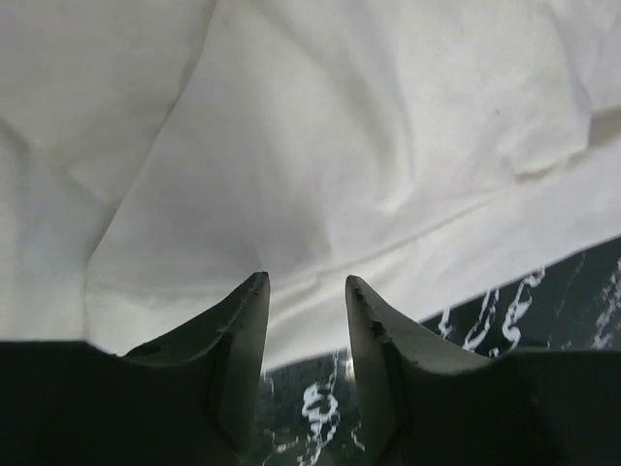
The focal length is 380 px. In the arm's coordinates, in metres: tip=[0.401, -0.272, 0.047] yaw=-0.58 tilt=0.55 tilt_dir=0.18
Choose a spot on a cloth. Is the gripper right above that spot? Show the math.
Cloth: pixel (423, 148)
Spot straight below the gripper: (294, 268)
Error right in the image ≈ 0.059 m
Error up in the image ≈ 0.046 m
Image right, in the arm's axes = (cos(yaw), sin(yaw)) = (cos(-0.58), sin(-0.58)) = (0.836, -0.548)
Image up, in the arm's axes = (-sin(yaw), cos(yaw)) = (0.548, 0.836)
Move = error right * image right + error up * image up = 0.059 * (0.836, -0.548) + 0.046 * (0.548, 0.836) = (0.075, 0.006) m
Goal = tip + move = (0.401, -0.272) + (0.075, 0.006) = (0.476, -0.266) m
Distance to move = sqrt(0.075^2 + 0.006^2) = 0.075 m
Lined up (within 0.02 m)? 0.075 >= 0.02, so no
